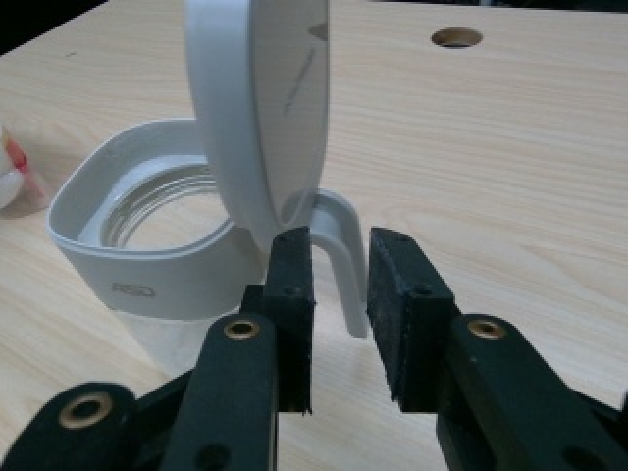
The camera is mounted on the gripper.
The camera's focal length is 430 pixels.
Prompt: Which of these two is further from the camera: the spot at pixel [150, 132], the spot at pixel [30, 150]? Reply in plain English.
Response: In this photo, of the spot at pixel [150, 132] and the spot at pixel [30, 150], the more distant one is the spot at pixel [30, 150].

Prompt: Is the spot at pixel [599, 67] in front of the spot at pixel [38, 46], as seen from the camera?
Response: Yes

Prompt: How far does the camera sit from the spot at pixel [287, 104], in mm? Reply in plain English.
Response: Measured from the camera, the spot at pixel [287, 104] is 103 mm away.

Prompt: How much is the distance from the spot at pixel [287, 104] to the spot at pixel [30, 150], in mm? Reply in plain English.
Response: Straight-line distance, the spot at pixel [287, 104] to the spot at pixel [30, 150]: 378 mm.

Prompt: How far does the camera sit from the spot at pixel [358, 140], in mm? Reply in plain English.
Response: The camera is separated from the spot at pixel [358, 140] by 331 mm.

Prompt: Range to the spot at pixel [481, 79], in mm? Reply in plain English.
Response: Along the camera's viewing axis, the spot at pixel [481, 79] is 371 mm out.

